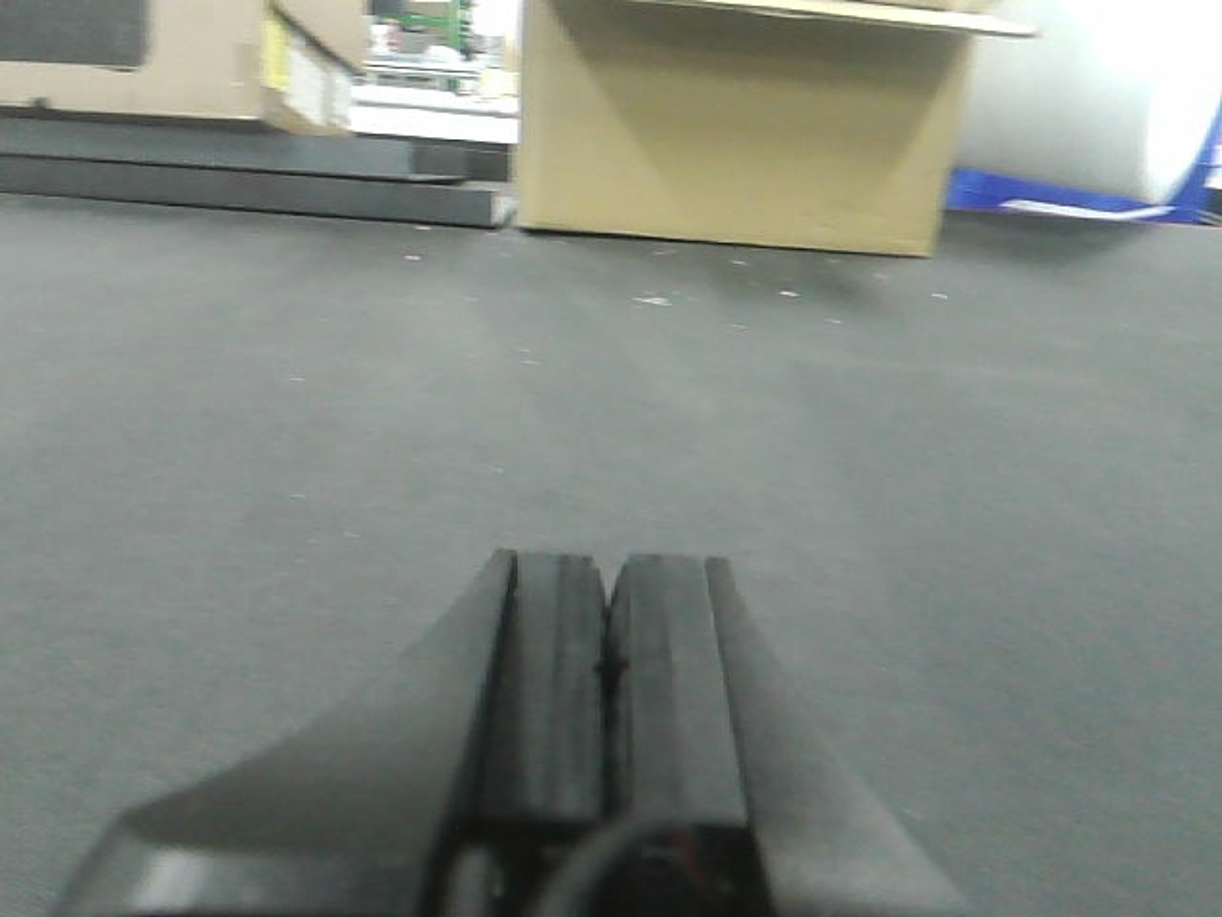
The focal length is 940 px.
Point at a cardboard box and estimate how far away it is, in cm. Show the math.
Location: (760, 123)
Edge pixels: (521, 103), (955, 132)
Span in pixels = √((955 − 521)² + (132 − 103)²) = 435 px
Actual span ≈ 44.5 cm
Distance = focal length × actual span / span in pixels = 940 × 44.5 / 435 = 96.2 cm
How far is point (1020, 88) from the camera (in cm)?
110.4
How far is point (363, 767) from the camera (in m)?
0.071
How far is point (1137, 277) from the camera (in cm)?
99.4
